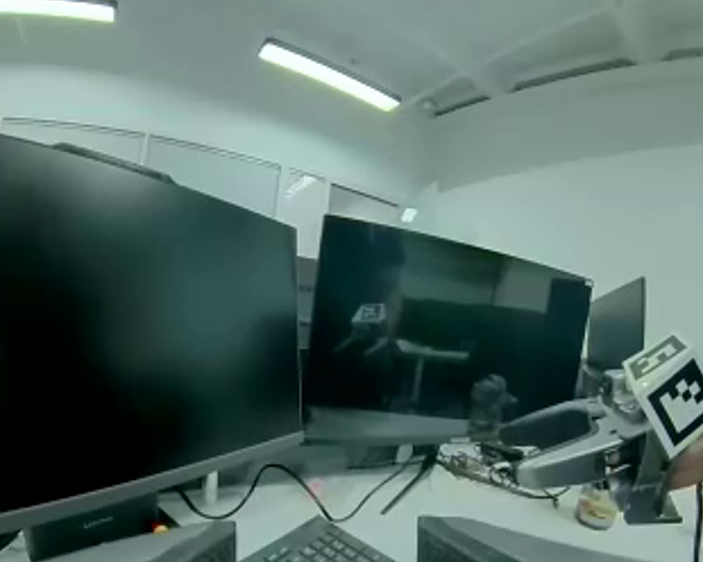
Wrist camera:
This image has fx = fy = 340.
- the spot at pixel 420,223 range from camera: 155.7 in.
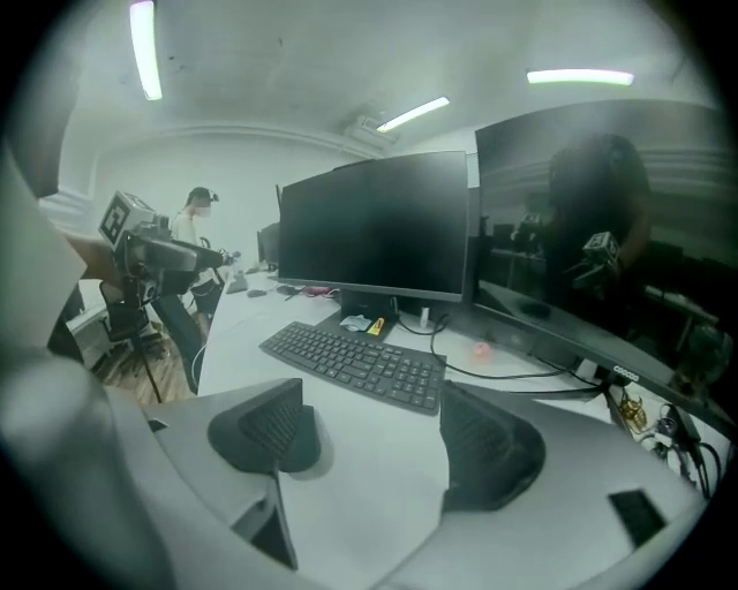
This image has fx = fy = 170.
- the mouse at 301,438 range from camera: 7.4 in.
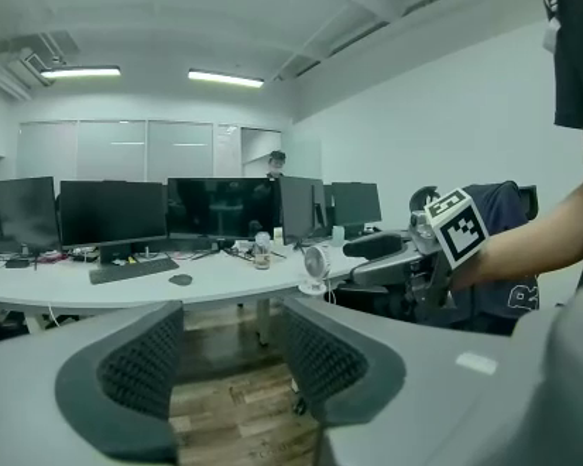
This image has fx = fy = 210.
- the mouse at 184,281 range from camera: 31.4 in.
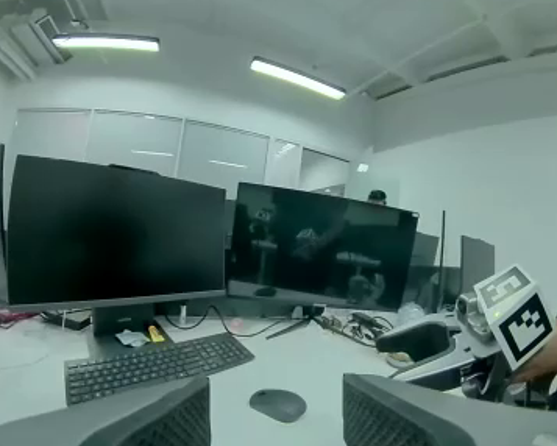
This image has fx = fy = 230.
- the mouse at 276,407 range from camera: 13.8 in.
